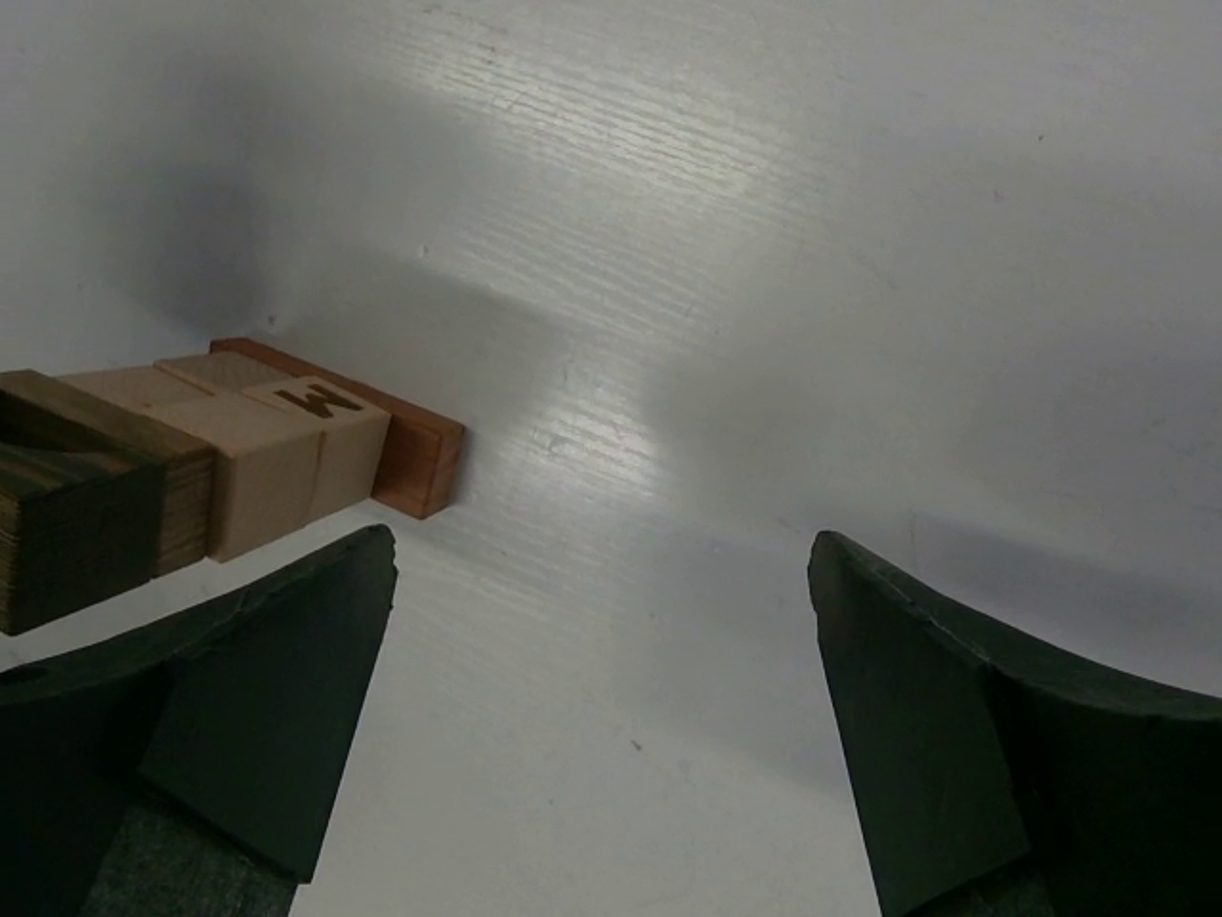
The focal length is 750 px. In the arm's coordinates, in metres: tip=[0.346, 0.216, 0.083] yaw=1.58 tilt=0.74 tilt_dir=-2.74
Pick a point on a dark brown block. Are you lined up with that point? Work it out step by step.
Dark brown block: at (422, 449)
Where the gripper would land if lowered straight down: (691, 472)
Offset right in the image ≈ -0.078 m
Offset up in the image ≈ 0.004 m
Image right, in the arm's axes = (cos(yaw), sin(yaw)) = (cos(1.58), sin(1.58)) = (-0.009, 1.000)
Image up, in the arm's axes = (-sin(yaw), cos(yaw)) = (-1.000, -0.009)
Move = offset right * image right + offset up * image up = -0.078 * (-0.009, 1.000) + 0.004 * (-1.000, -0.009) = (-0.003, -0.078) m
Goal = tip + move = (0.346, 0.216) + (-0.003, -0.078) = (0.343, 0.138) m
Length of the move = sqrt((-0.003)^2 + (-0.078)^2) = 0.078 m
Lined up (within 0.02 m)? 0.078 >= 0.02, so no
